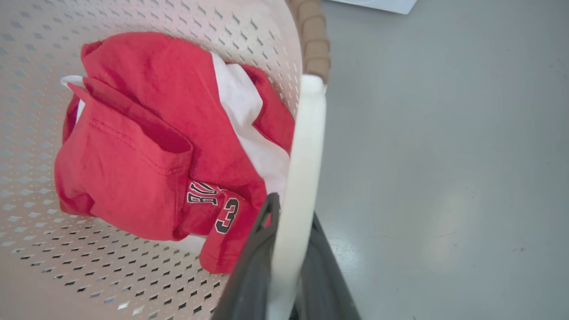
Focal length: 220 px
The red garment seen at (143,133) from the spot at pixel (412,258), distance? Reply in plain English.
Close to 10.0in.
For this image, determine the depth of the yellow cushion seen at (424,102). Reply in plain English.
I don't see the yellow cushion anywhere in the frame.
